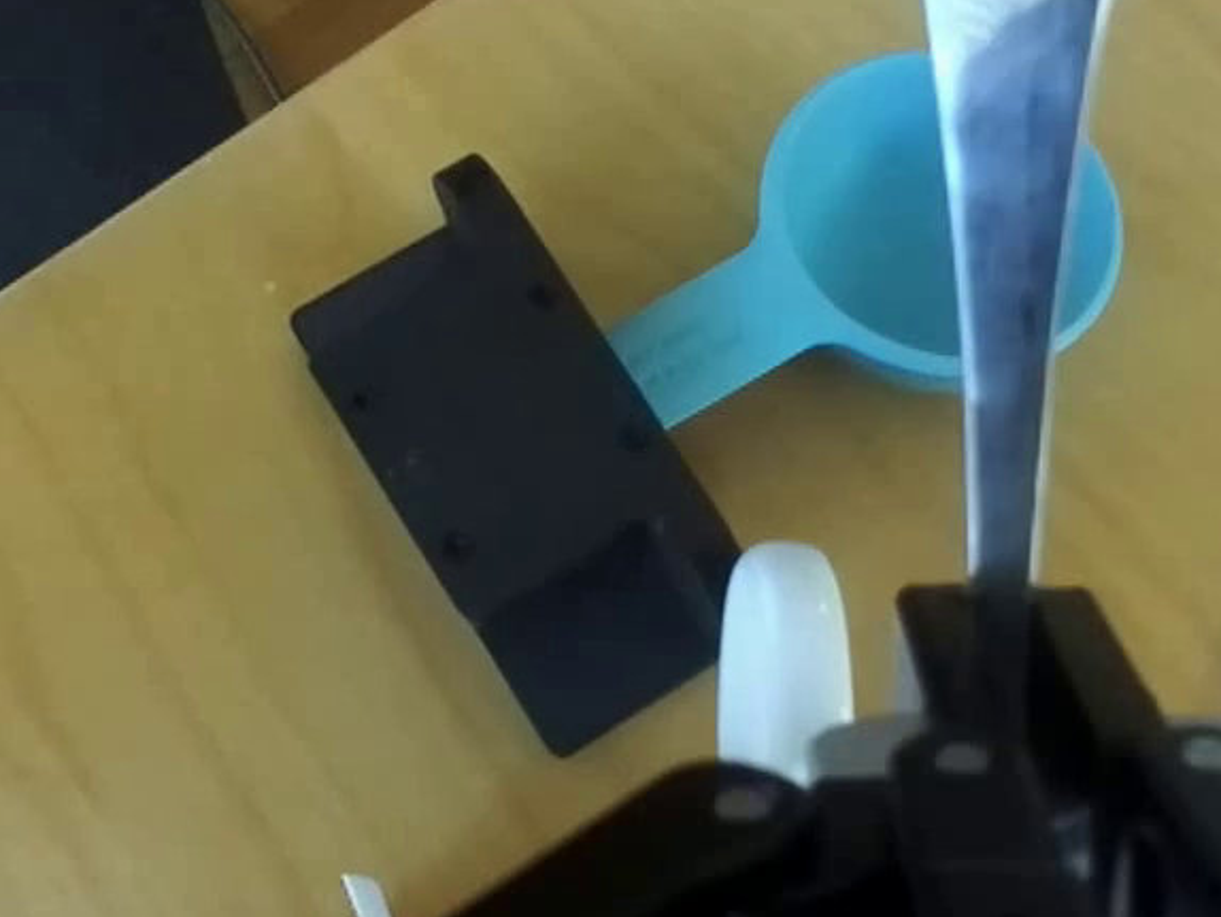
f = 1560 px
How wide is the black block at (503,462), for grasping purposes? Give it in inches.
About 1.8 inches.
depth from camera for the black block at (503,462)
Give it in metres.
Around 0.259 metres.
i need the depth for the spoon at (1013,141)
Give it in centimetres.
About 15.9 centimetres from the camera.
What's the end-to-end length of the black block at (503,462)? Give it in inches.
Somewhere around 3.9 inches.
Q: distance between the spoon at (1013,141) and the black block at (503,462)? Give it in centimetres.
Around 12.4 centimetres, point to point.
